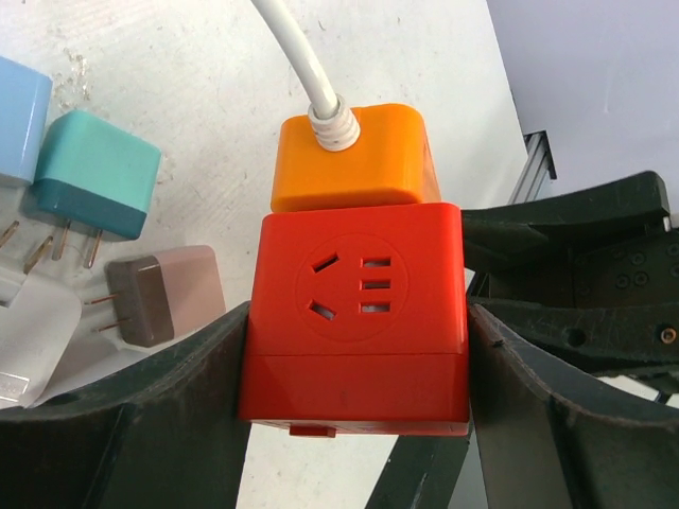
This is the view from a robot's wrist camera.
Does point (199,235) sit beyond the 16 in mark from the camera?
nope

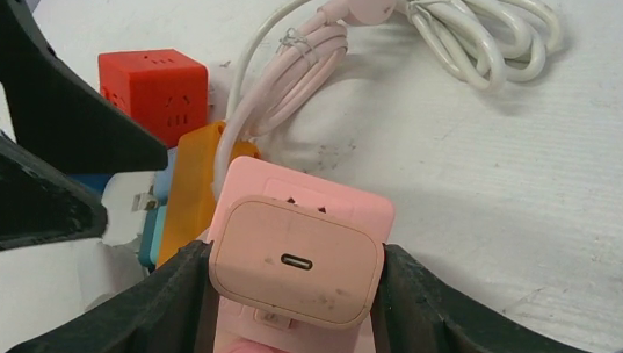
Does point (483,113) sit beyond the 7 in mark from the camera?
yep

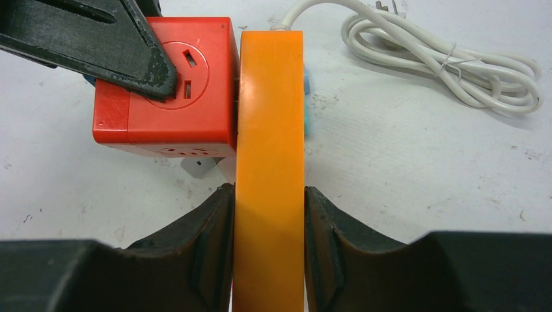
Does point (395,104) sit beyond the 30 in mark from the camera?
nope

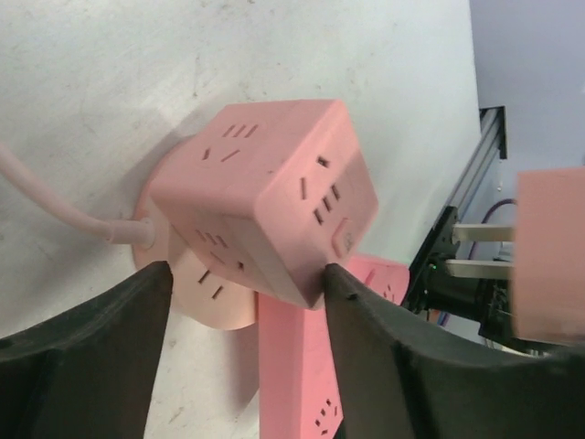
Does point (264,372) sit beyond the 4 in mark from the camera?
yep

